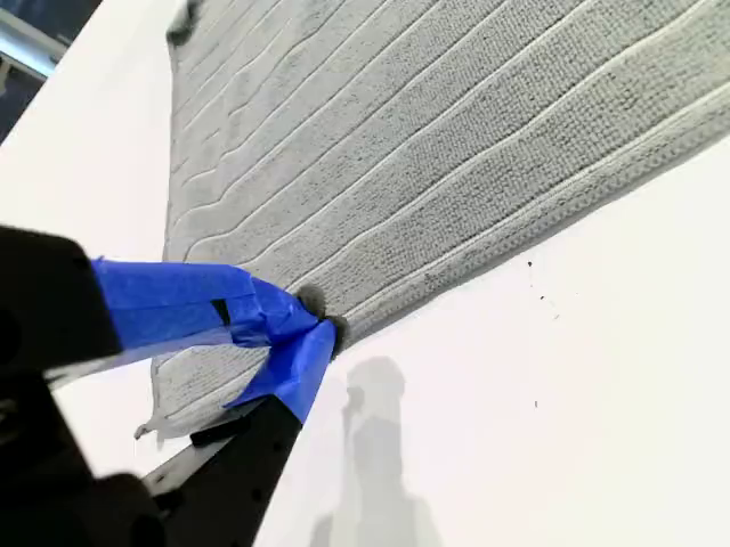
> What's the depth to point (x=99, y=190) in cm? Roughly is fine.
I'd say 36 cm.
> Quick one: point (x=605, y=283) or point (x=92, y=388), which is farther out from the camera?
Point (x=92, y=388) is further.
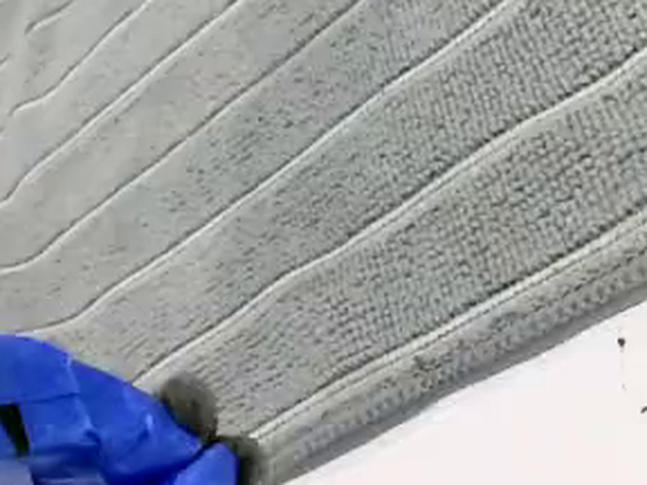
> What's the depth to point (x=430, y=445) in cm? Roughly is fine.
I'd say 14 cm.
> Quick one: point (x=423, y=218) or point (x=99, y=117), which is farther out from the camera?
Point (x=99, y=117) is further.
